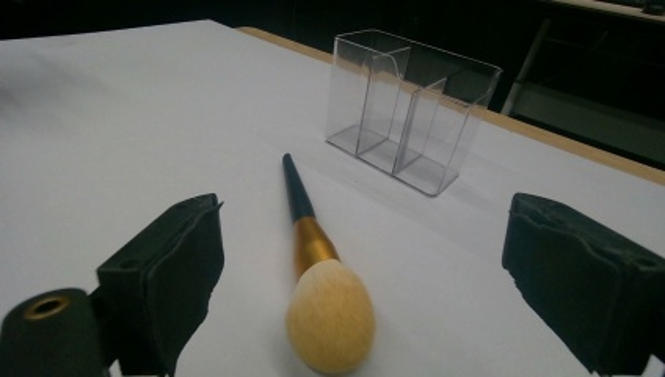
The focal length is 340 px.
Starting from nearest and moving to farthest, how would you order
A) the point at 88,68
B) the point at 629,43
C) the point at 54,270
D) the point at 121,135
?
1. the point at 54,270
2. the point at 121,135
3. the point at 88,68
4. the point at 629,43

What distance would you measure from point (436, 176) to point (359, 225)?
0.08 meters

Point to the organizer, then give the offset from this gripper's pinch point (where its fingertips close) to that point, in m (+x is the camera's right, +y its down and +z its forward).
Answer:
[411, 110], offset (0.053, -0.069, 0.149)

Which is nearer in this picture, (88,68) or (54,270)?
(54,270)

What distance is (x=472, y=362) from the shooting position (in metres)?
0.18

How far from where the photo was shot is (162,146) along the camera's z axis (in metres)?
0.30

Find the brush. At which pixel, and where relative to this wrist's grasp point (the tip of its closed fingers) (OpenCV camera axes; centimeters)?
(314, 259), offset (-1.9, 3.2, 8.5)

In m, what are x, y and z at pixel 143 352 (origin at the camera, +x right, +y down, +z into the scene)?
(-0.035, 0.030, 0.062)

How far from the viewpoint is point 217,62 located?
1.603 ft

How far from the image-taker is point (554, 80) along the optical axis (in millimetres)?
1444

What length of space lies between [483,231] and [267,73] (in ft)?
1.17

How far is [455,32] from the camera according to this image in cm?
155.8

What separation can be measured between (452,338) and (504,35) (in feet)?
5.39

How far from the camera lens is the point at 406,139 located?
0.28m

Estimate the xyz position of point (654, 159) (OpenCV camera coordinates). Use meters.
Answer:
(1.303, -0.122, 1.361)

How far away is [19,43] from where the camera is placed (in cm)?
45.0

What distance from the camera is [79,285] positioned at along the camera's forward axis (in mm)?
188

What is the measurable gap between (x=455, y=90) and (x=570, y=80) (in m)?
1.49

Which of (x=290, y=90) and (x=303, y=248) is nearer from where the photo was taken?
(x=303, y=248)
